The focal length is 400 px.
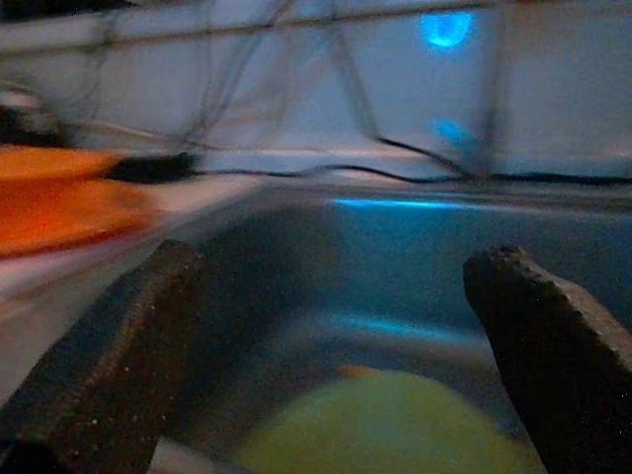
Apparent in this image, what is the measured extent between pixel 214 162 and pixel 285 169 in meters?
0.115

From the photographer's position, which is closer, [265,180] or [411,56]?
[411,56]

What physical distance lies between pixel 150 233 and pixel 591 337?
339 millimetres

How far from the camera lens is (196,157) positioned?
589 millimetres

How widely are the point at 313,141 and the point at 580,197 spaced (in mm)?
319

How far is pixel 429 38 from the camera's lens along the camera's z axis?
44.0cm

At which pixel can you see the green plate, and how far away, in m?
(395, 426), 0.337 m

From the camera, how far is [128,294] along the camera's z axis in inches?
2.71

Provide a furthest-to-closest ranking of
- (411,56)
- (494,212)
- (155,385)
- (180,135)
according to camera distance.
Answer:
1. (180,135)
2. (411,56)
3. (494,212)
4. (155,385)

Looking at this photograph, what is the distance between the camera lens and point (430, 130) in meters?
0.480

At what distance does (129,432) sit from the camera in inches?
2.44

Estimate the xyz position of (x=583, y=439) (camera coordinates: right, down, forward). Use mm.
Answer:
(44, 35, 65)

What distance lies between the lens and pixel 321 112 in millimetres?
521

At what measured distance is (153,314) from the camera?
68 millimetres

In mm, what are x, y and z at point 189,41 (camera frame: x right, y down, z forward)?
(-175, -255, 537)

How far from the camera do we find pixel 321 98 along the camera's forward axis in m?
0.512

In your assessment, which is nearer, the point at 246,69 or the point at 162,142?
the point at 246,69

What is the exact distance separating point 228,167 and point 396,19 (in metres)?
0.296
